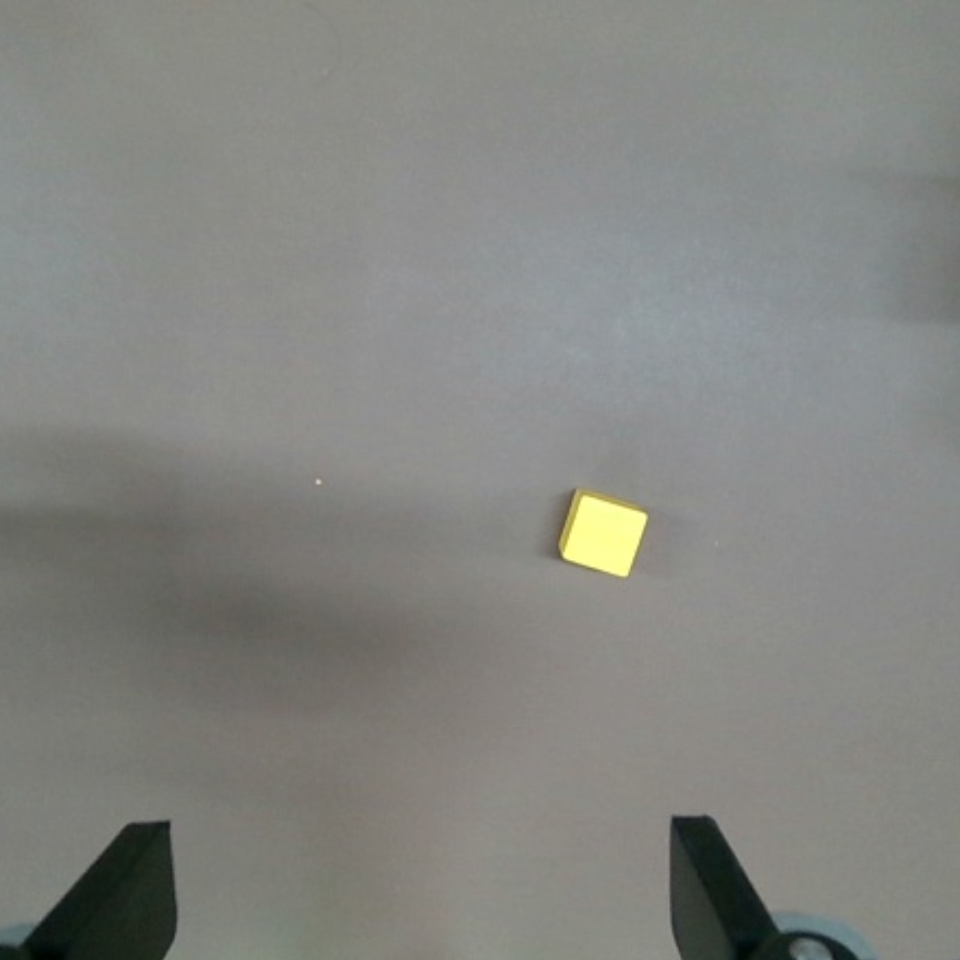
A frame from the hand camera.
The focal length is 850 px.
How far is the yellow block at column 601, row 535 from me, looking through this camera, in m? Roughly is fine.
0.61 m
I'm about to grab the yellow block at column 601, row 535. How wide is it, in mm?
53 mm
